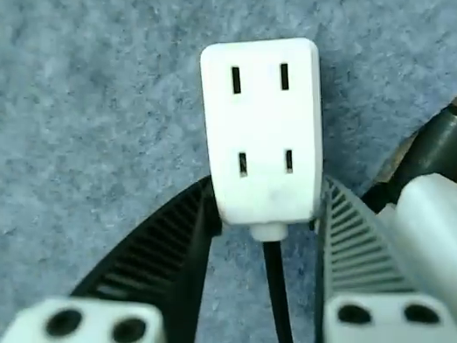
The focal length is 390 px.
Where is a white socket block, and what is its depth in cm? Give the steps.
Location: (260, 115)
Edge pixels: (258, 41), (272, 242)
Apparent size = sqrt((272 - 258)^2 + (242 - 41)^2) = 201 px
Physical size ≈ 6.2 cm
Depth = focal length * physical size / apparent size = 390 * 6.2 / 201 = 12.0 cm
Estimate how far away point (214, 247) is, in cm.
16.2
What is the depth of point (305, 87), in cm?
11.1
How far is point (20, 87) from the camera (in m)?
0.142
